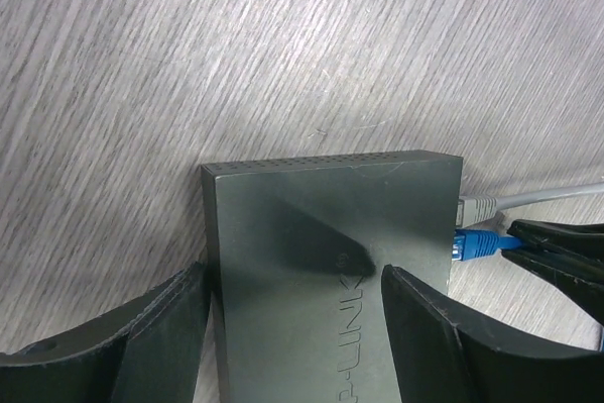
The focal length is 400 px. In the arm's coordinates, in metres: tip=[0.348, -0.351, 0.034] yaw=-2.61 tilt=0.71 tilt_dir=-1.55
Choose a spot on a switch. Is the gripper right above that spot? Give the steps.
Switch: pixel (325, 252)
Spot straight below the gripper: (296, 271)
Offset right in the picture ≈ 0.007 m
Offset up in the picture ≈ 0.010 m
Picture right, in the arm's axes = (cos(yaw), sin(yaw)) = (cos(-2.61), sin(-2.61)) = (-0.862, -0.507)
Picture up, in the arm's axes = (-sin(yaw), cos(yaw)) = (0.507, -0.862)
Move = offset right * picture right + offset up * picture up = 0.007 * (-0.862, -0.507) + 0.010 * (0.507, -0.862) = (-0.001, -0.012) m
Goal = tip + move = (0.348, -0.351) + (-0.001, -0.012) = (0.347, -0.363) m
Distance to move = sqrt((-0.001)^2 + (-0.012)^2) = 0.012 m
Lined up (within 0.02 m)? 0.012 < 0.02, so yes
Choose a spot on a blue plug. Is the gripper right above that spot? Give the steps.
Blue plug: pixel (476, 243)
Spot straight below the gripper: (296, 271)
Offset right in the picture ≈ 0.090 m
Offset up in the picture ≈ -0.001 m
Picture right, in the arm's axes = (cos(yaw), sin(yaw)) = (cos(-2.61), sin(-2.61)) = (-0.862, -0.507)
Picture up, in the arm's axes = (-sin(yaw), cos(yaw)) = (0.507, -0.862)
Move = offset right * picture right + offset up * picture up = 0.090 * (-0.862, -0.507) + (-0.001) * (0.507, -0.862) = (-0.078, -0.045) m
Goal = tip + move = (0.348, -0.351) + (-0.078, -0.045) = (0.270, -0.396) m
Distance to move = sqrt((-0.078)^2 + (-0.045)^2) = 0.090 m
Lined up (within 0.02 m)? 0.090 >= 0.02, so no
